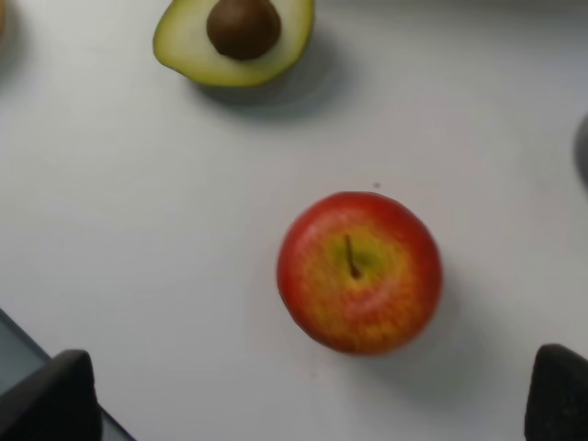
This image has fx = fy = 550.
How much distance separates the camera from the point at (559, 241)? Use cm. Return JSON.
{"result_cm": 31.5}
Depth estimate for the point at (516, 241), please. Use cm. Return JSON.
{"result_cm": 31.6}
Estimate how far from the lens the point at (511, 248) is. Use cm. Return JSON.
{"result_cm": 31.6}
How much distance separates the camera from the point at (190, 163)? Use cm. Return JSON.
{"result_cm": 33.0}
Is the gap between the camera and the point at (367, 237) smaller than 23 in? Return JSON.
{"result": true}
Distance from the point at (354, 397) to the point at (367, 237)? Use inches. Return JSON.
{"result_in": 4.5}
